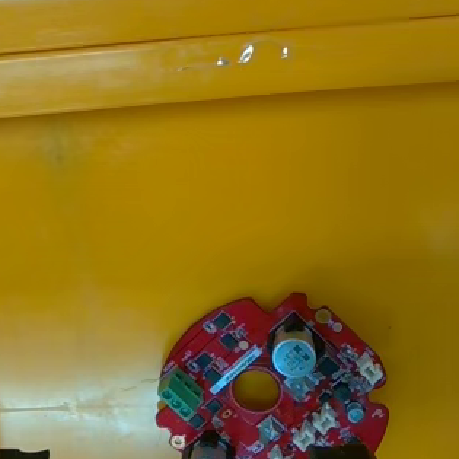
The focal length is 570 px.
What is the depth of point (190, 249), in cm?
22.3
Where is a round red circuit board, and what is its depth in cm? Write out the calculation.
Position in the image: (270, 416)
Edge pixels: (179, 453), (361, 340)
Apparent size = √((361 - 179)² + (453 - 340)²) = 214 px
True size ≈ 9.2 cm
Distance = focal length × true size / apparent size = 570 × 9.2 / 214 = 24.5 cm
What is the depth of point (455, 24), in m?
0.132
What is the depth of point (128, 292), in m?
0.230
